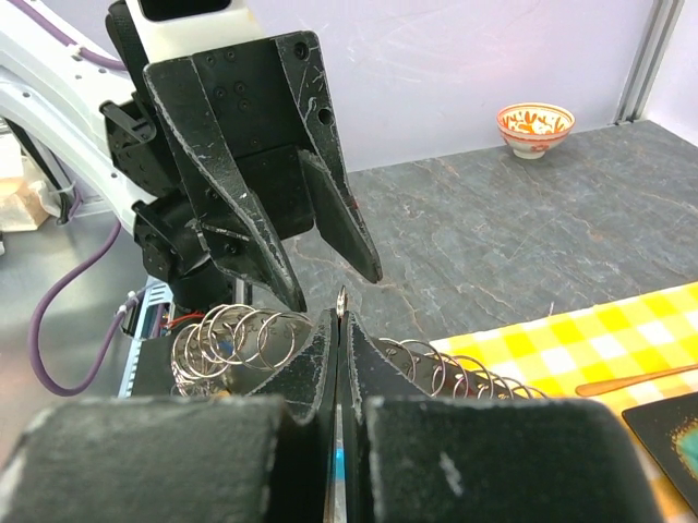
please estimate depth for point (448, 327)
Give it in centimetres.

Somewhere near 45 centimetres.

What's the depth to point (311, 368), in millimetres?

That's 95 millimetres.

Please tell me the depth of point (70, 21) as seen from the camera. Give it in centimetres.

It's 55 centimetres away.

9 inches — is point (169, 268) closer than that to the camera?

no

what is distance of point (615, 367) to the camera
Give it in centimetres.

Approximately 39 centimetres.

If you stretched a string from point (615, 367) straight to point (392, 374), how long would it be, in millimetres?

Straight line: 393 millimetres.

